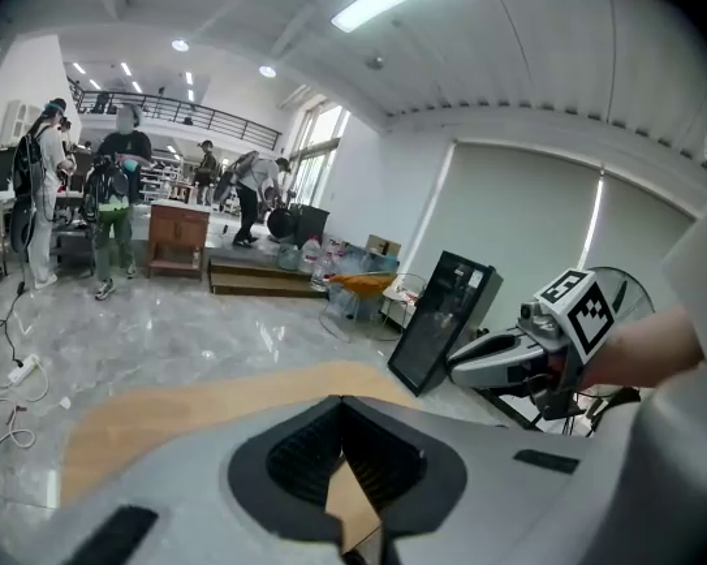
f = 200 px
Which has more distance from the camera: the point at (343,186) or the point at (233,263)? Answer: The point at (343,186)
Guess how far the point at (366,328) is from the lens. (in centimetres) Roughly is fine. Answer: About 219 cm
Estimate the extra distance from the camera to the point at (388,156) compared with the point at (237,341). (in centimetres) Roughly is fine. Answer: About 157 cm
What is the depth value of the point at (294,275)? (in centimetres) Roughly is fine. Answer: About 254 cm
